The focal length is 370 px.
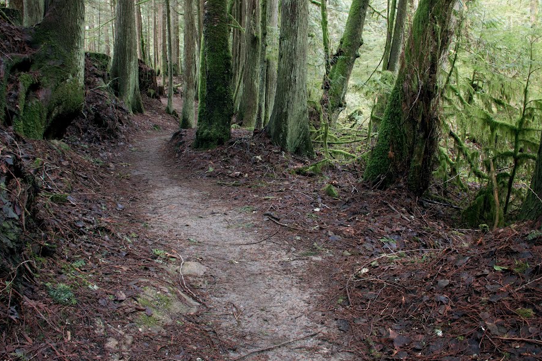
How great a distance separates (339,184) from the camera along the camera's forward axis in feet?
25.7

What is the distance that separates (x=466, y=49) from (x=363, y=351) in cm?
733

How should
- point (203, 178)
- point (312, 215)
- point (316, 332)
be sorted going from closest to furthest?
point (316, 332)
point (312, 215)
point (203, 178)

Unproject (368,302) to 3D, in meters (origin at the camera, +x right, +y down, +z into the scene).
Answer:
(1.13, 1.41, 4.22)

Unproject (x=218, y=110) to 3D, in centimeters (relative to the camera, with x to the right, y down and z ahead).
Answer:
(-143, -192, 1023)

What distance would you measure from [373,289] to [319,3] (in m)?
12.1

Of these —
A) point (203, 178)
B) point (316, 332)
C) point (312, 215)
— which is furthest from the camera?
point (203, 178)

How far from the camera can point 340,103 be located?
1220cm

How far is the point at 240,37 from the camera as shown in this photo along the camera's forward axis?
1849 cm

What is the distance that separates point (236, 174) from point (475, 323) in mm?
6198

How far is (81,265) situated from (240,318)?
5.88ft

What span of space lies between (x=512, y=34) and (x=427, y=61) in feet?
9.01

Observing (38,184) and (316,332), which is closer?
(316,332)

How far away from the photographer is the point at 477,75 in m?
8.26

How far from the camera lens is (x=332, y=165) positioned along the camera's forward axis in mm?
9097

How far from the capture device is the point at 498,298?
325 cm

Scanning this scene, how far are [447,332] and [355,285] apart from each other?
1.47m

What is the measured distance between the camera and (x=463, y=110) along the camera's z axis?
7.66m

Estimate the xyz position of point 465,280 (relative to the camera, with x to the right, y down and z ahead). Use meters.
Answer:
(1.97, 1.01, 3.68)

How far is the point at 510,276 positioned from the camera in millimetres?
3381

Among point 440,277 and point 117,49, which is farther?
point 117,49

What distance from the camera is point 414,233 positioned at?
20.1 feet

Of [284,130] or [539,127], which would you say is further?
[284,130]
